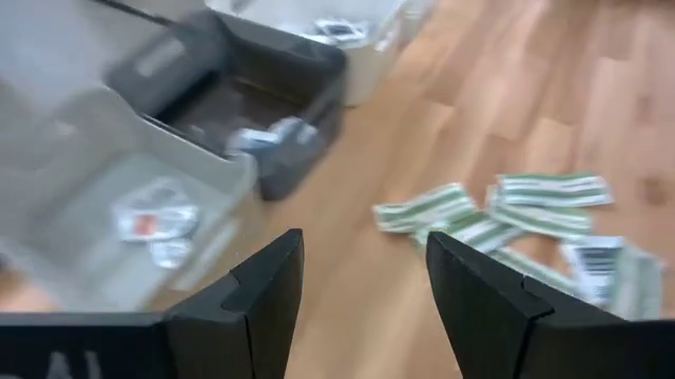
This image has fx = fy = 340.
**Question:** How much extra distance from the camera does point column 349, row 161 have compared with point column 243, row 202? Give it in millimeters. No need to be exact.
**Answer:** 105

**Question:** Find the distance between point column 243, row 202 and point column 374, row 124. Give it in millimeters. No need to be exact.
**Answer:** 187

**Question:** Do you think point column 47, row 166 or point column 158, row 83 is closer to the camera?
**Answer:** point column 47, row 166

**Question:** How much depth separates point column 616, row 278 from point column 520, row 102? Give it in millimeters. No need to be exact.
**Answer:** 121

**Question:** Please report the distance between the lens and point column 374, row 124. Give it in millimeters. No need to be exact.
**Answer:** 368

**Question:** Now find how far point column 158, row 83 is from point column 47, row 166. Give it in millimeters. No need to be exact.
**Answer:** 126

